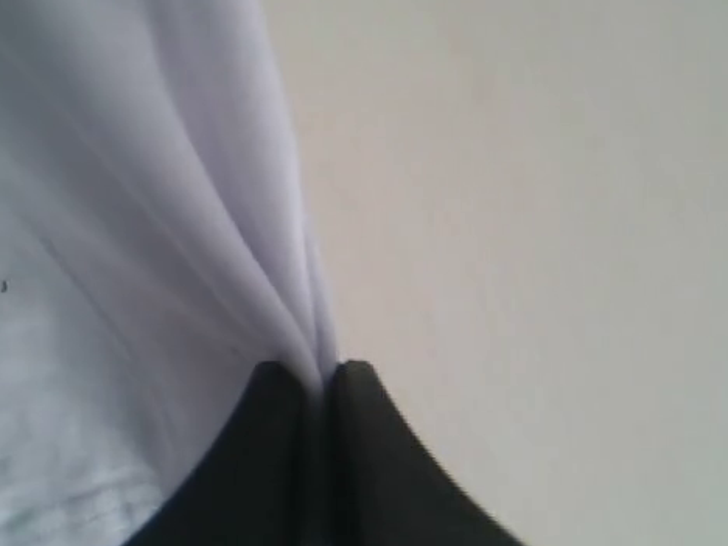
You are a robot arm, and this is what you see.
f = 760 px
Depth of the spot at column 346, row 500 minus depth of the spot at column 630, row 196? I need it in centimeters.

-27.6 centimeters

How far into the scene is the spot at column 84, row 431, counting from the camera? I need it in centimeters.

24.3 centimeters

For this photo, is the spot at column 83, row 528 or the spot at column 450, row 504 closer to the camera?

the spot at column 450, row 504

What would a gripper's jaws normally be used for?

Grasping and holding things

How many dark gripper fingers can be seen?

There are two dark gripper fingers.

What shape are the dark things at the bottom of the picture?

They taper upward to narrow, blunt tips.

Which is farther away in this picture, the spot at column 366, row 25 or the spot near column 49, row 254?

the spot at column 366, row 25

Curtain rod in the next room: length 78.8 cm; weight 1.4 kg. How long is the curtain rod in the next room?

78.8 cm

